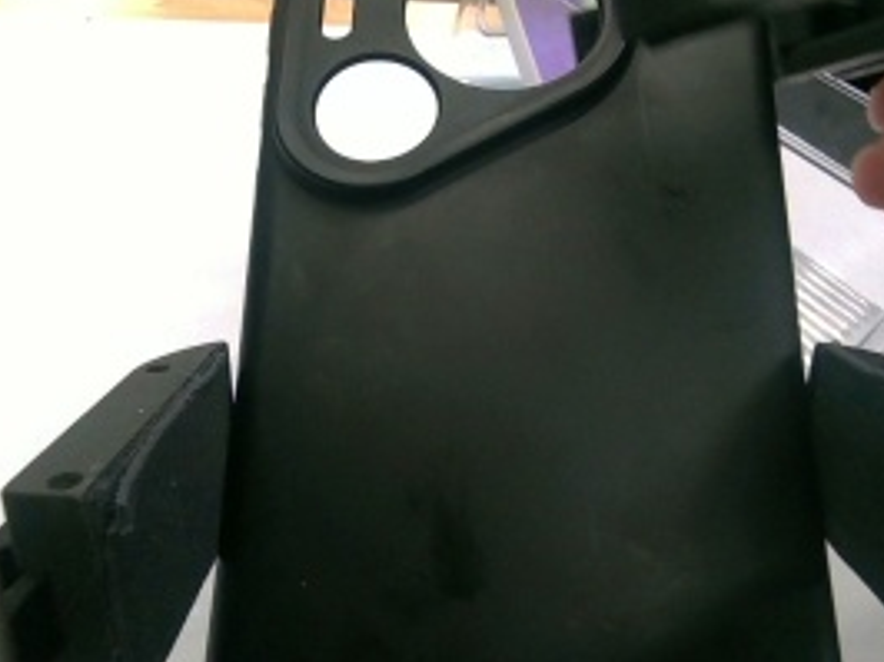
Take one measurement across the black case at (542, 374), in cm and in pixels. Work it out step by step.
Actual size ≈ 7.1 cm
Endpoints: (239, 373), (798, 376)
Size in the image = √((798 − 239)² + (376 − 373)²) = 559 px
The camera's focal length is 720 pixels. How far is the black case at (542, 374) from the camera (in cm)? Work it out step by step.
Distance = focal length × actual size ÷ size in the image = 720 × 7.1 ÷ 559 = 9.1 cm
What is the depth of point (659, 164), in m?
0.097
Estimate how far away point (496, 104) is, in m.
0.098
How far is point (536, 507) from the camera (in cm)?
8.6
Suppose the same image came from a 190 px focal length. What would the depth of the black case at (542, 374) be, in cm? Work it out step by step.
Distance = focal length × actual size ÷ size in the image = 190 × 7.1 ÷ 559 = 2.4 cm
